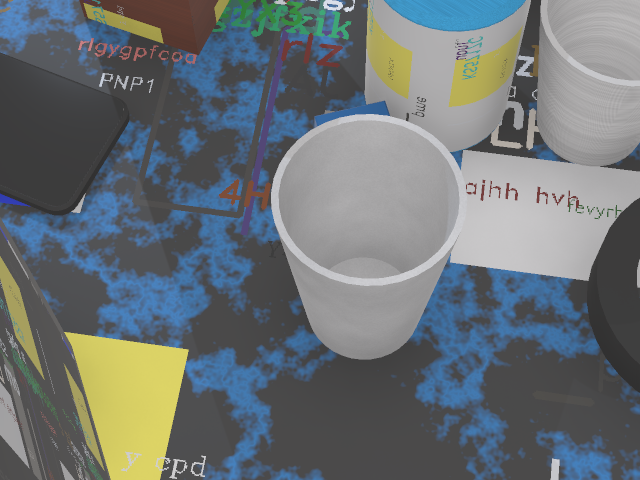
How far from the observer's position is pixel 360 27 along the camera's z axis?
627 mm

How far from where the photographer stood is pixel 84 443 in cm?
35.5

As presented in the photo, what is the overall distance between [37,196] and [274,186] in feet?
0.55

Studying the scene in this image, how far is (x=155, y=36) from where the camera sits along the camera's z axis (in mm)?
620

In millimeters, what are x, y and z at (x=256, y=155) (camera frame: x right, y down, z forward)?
(-32, -43, 592)

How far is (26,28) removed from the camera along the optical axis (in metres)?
0.63

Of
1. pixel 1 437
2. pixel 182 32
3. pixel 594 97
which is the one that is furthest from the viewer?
pixel 182 32

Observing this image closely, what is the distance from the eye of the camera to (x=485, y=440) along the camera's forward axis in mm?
522

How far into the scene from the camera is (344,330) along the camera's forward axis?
50.1 cm

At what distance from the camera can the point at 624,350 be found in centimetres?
51.7

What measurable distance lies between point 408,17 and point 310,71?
12.4 centimetres

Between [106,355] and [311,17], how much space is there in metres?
0.22

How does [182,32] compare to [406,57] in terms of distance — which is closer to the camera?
[406,57]

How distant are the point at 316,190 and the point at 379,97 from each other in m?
0.09

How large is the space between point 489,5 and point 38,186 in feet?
0.78

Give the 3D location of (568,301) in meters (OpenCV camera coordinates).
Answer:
(0.119, 0.029, 0.553)

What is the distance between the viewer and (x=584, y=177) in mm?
583

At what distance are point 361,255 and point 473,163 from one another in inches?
3.14

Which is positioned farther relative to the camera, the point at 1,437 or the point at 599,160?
the point at 599,160

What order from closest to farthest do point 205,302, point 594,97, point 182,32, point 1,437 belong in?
point 1,437
point 594,97
point 205,302
point 182,32

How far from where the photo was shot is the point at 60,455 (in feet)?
0.95

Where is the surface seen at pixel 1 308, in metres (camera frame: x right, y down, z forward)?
(-0.075, 0.016, 0.273)
